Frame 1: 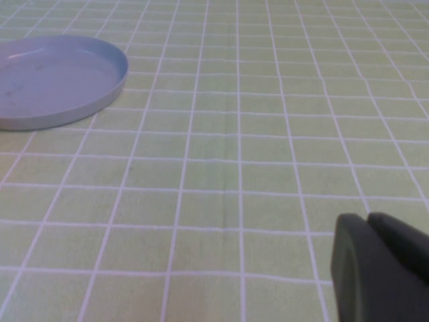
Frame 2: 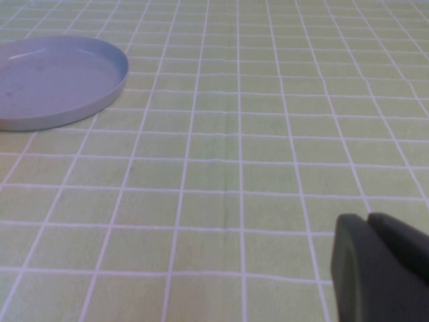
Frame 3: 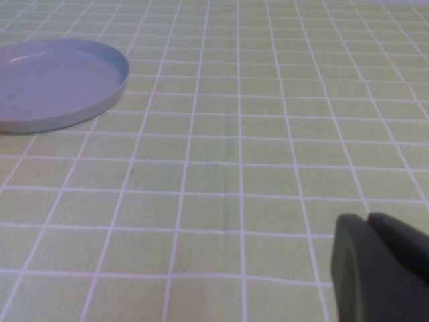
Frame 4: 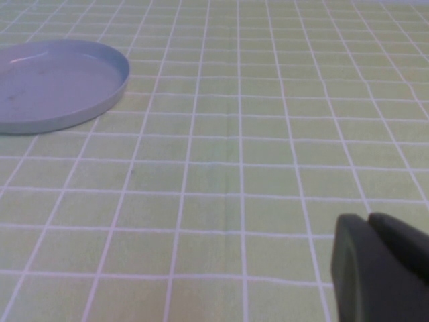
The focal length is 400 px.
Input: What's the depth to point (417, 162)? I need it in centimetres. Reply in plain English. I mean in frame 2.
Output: About 37.2 cm.
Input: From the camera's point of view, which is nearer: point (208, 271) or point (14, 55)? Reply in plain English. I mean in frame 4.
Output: point (208, 271)
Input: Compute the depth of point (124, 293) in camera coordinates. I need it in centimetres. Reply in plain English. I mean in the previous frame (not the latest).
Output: The camera is 25.5 cm from point (124, 293).
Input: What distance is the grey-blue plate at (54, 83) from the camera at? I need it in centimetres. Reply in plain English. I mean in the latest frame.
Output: 46.4 cm or so.
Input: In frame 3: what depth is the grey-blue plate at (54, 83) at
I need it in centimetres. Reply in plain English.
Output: Roughly 46.2 cm.
